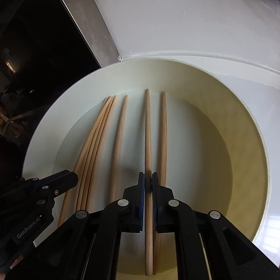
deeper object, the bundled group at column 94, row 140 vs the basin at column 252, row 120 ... bundled group
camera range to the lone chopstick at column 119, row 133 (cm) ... 17
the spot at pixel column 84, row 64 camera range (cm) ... 19
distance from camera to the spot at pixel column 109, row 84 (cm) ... 19
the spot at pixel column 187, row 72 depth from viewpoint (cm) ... 13
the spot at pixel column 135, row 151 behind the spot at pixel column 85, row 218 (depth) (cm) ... 10
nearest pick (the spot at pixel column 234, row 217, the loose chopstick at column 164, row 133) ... spot at pixel column 234, row 217
